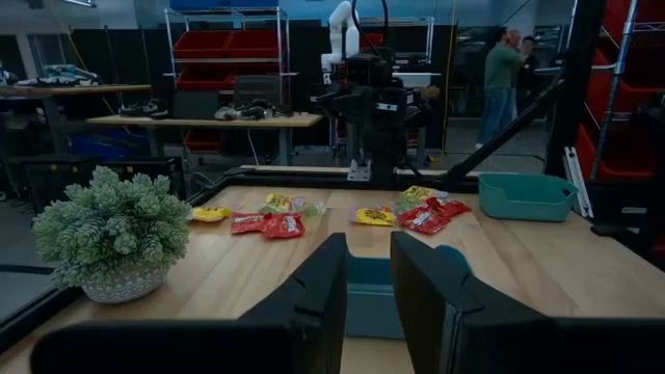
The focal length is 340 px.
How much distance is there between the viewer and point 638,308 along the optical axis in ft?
1.212

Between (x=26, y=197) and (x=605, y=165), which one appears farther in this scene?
(x=26, y=197)

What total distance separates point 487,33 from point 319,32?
1983 mm

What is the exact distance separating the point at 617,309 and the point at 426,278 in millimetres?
430

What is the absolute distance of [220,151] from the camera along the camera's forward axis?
3.347m

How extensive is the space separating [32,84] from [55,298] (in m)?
3.710

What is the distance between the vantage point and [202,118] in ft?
8.899

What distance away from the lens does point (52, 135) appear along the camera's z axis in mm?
2929

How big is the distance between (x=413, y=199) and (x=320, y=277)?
2.008ft

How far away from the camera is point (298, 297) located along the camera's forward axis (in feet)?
0.214

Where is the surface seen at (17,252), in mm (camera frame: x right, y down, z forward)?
(-2084, 412, 2188)

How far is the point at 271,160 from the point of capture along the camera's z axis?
123.83 inches

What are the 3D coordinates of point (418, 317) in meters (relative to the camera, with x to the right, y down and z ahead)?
(0.020, 0.030, 0.080)

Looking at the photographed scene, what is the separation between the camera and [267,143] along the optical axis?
10.137ft

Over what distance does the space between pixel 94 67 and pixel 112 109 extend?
0.658 m

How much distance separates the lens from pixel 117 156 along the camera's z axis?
116.27 inches

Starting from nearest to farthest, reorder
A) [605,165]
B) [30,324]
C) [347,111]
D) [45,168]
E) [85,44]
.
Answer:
[30,324] → [347,111] → [605,165] → [45,168] → [85,44]

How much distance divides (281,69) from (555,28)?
320.3cm

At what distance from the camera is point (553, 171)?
2.296 feet

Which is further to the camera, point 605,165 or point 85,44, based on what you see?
point 85,44

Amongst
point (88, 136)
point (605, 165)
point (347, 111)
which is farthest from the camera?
point (88, 136)

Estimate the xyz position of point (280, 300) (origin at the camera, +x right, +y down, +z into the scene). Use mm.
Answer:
(-10, 21, 64)

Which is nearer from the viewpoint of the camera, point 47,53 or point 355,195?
point 355,195
